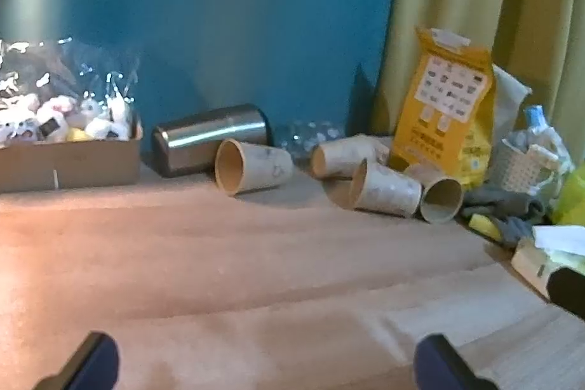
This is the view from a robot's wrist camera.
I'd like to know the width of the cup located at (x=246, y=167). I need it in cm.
5.9cm.

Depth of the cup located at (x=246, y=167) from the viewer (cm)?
46.2cm.

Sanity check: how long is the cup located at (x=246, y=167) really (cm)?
10.1cm.

